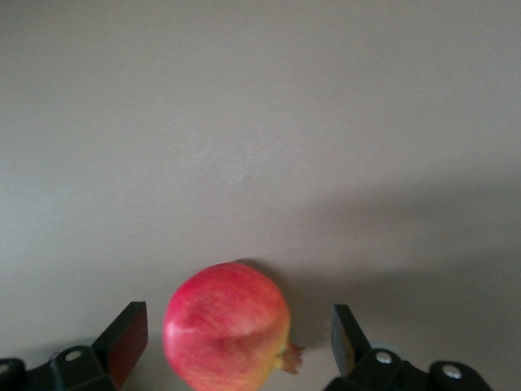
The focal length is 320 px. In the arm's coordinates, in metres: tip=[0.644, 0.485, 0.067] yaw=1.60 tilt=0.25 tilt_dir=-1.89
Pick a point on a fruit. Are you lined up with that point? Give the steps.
Fruit: at (229, 327)
Spot straight below the gripper: (250, 300)
Error right in the image ≈ -0.009 m
Error up in the image ≈ -0.012 m
Image right, in the arm's axes = (cos(yaw), sin(yaw)) = (cos(1.60), sin(1.60)) = (-0.029, 1.000)
Image up, in the arm's axes = (-sin(yaw), cos(yaw)) = (-1.000, -0.029)
Move = error right × image right + error up × image up = -0.009 × (-0.029, 1.000) + (-0.012) × (-1.000, -0.029) = (0.012, -0.009) m
New position = tip + move = (0.644, 0.485) + (0.012, -0.009) = (0.656, 0.476) m
Distance to move = √(0.012² + (-0.009)²) = 0.015 m
Lined up (within 0.02 m)? 0.015 < 0.02, so yes
